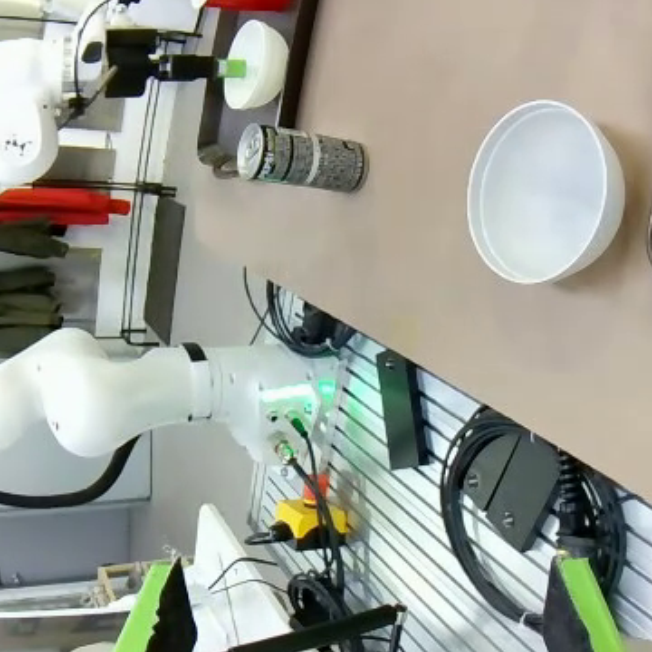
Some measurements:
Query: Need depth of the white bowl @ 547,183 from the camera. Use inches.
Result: 16.5
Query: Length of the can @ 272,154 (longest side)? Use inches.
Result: 4.9
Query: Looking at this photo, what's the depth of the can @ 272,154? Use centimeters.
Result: 56.2
